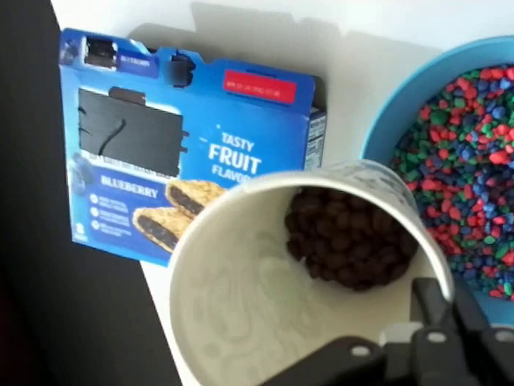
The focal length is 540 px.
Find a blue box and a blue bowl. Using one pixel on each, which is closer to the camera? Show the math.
Blue box: pixel (185, 125), depth ≈ 38.7 cm
Blue bowl: pixel (509, 49), depth ≈ 29.9 cm
Comparison: 29.9 < 38.7
Closer to the camera: blue bowl
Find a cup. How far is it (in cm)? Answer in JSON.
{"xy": [257, 315], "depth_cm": 20.6}
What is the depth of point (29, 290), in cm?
106.6
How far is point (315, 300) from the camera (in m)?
0.237
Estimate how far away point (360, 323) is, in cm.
23.3
